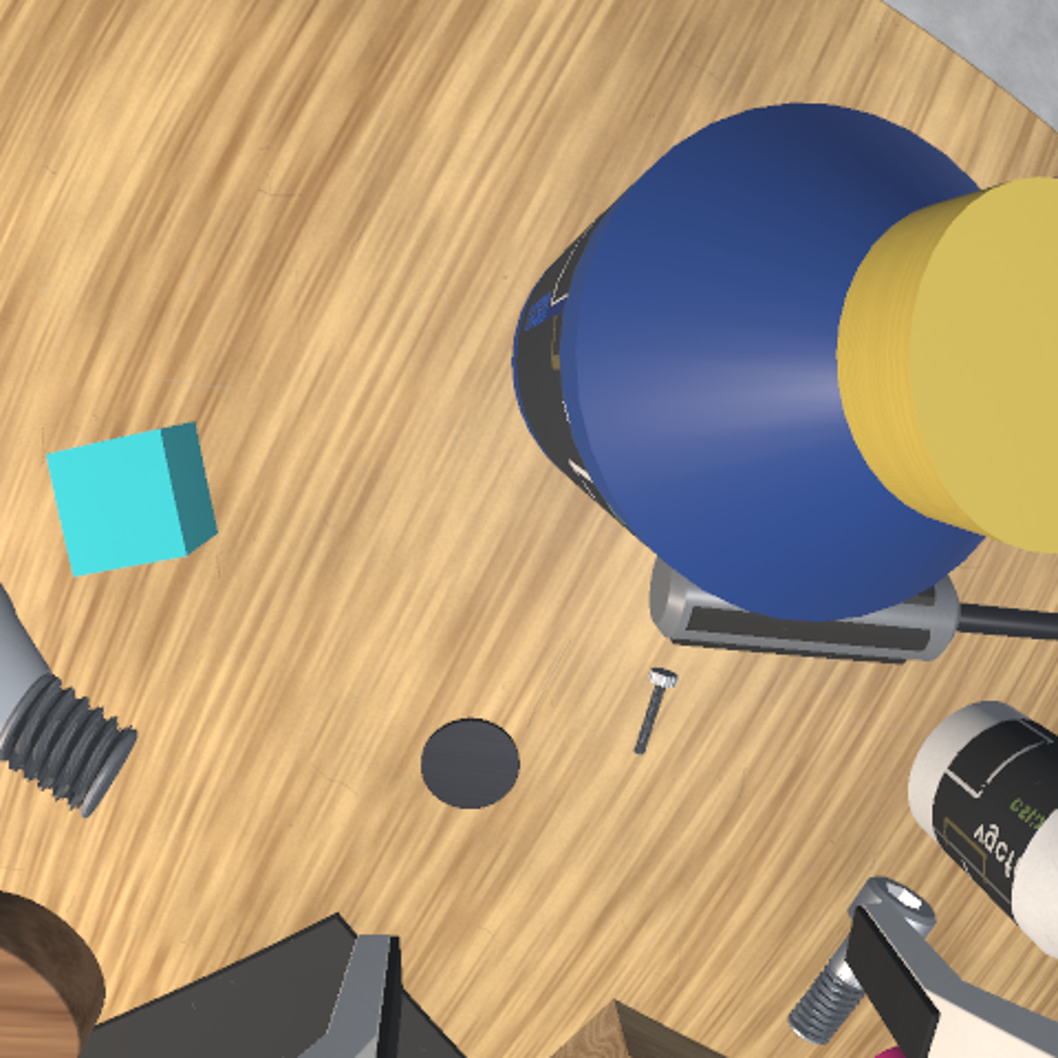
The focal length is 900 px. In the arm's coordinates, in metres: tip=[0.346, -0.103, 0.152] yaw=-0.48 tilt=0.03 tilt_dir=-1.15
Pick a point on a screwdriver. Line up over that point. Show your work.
Screwdriver: at (867, 635)
Spot straight below the gripper: (576, 773)
Error right in the picture ~ 0.064 m
Error up in the picture ~ 0.041 m
Picture right, in the arm's axes = (cos(yaw), sin(yaw)) = (cos(-0.48), sin(-0.48)) = (0.887, -0.462)
Picture up, in the arm's axes = (-sin(yaw), cos(yaw)) = (0.462, 0.887)
Move = error right * picture right + error up * picture up = 0.064 * (0.887, -0.462) + 0.041 * (0.462, 0.887) = (0.076, 0.007) m
Target = tip + move = (0.346, -0.103) + (0.076, 0.007) = (0.422, -0.096) m
Distance to move = sqrt(0.076**2 + 0.007**2) = 0.076 m
Lined up before moving (within 0.02 m)? 0.076 >= 0.02, so no
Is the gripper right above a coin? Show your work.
Coin: at (470, 763)
Spot straight below the gripper: (576, 773)
Error right in the picture ~ -0.027 m
Error up in the picture ~ 0.004 m
Picture right, in the arm's axes = (cos(yaw), sin(yaw)) = (cos(-0.48), sin(-0.48)) = (0.887, -0.462)
Picture up, in the arm's axes = (-sin(yaw), cos(yaw)) = (0.462, 0.887)
Move = error right * picture right + error up * picture up = -0.027 * (0.887, -0.462) + 0.004 * (0.462, 0.887) = (-0.022, 0.016) m
Target = tip + move = (0.346, -0.103) + (-0.022, 0.016) = (0.324, -0.087) m
Distance to move = sqrt((-0.022)**2 + 0.016**2) = 0.027 m
Lined up (within 0.02 m)? 0.027 >= 0.02, so no
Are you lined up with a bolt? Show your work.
Bolt: at (657, 695)
Spot straight below the gripper: (576, 773)
Error right in the picture ~ 0.019 m
Error up in the picture ~ 0.022 m
Picture right, in the arm's axes = (cos(yaw), sin(yaw)) = (cos(-0.48), sin(-0.48)) = (0.887, -0.462)
Picture up, in the arm's axes = (-sin(yaw), cos(yaw)) = (0.462, 0.887)
Move = error right * picture right + error up * picture up = 0.019 * (0.887, -0.462) + 0.022 * (0.462, 0.887) = (0.027, 0.011) m
Target = tip + move = (0.346, -0.103) + (0.027, 0.011) = (0.373, -0.092) m
Distance to move = sqrt(0.027**2 + 0.011**2) = 0.029 m
Lined up (within 0.02 m)? 0.029 >= 0.02, so no
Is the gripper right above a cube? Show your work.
Cube: at (133, 499)
Spot straight below the gripper: (576, 773)
Error right in the picture ~ -0.098 m
Error up in the picture ~ 0.075 m
Picture right, in the arm's axes = (cos(yaw), sin(yaw)) = (cos(-0.48), sin(-0.48)) = (0.887, -0.462)
Picture up, in the arm's axes = (-sin(yaw), cos(yaw)) = (0.462, 0.887)
Move = error right * picture right + error up * picture up = -0.098 * (0.887, -0.462) + 0.075 * (0.462, 0.887) = (-0.052, 0.112) m
Target = tip + move = (0.346, -0.103) + (-0.052, 0.112) = (0.294, 0.009) m
Distance to move = sqrt((-0.052)**2 + 0.112**2) = 0.123 m
Lined up (within 0.02 m)? 0.123 >= 0.02, so no
